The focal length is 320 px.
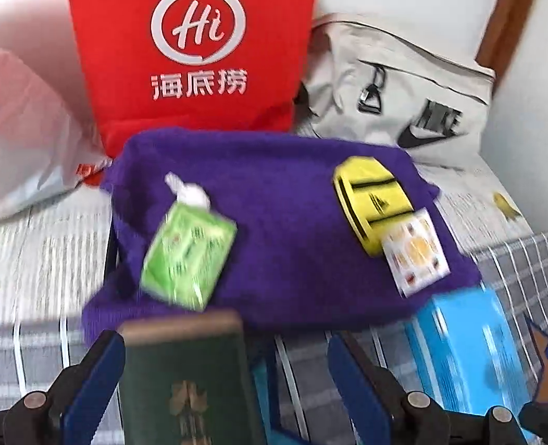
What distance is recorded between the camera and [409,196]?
0.35m

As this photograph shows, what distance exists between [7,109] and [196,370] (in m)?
0.25

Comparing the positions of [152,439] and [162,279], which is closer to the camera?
[152,439]

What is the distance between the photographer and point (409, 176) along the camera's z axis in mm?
363

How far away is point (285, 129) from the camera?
38.3 centimetres

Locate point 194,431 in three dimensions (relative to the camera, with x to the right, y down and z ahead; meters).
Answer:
(-0.039, 0.110, 0.139)

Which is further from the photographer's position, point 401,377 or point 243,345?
point 401,377

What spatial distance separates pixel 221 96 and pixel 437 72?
0.30 metres

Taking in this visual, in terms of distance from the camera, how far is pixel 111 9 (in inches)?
8.09

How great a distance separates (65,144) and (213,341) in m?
0.26

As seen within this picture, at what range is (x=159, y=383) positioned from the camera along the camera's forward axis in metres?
0.15

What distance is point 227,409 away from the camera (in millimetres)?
151

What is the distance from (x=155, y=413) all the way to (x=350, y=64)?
0.40 meters

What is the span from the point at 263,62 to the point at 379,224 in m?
0.20

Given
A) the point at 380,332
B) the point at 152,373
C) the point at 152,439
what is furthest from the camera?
the point at 380,332

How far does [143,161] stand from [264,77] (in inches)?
6.09

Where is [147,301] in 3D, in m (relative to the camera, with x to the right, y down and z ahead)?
(-0.093, 0.058, 0.219)

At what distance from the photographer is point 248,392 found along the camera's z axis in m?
0.16

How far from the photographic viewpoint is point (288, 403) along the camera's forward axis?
212mm

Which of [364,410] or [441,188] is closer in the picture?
[364,410]

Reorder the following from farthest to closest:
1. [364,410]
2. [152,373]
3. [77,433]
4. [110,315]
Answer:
[110,315] > [152,373] > [364,410] > [77,433]

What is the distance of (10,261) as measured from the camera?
23.1 centimetres

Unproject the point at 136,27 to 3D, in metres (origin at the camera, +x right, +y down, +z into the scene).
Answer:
(-0.113, -0.179, 0.228)
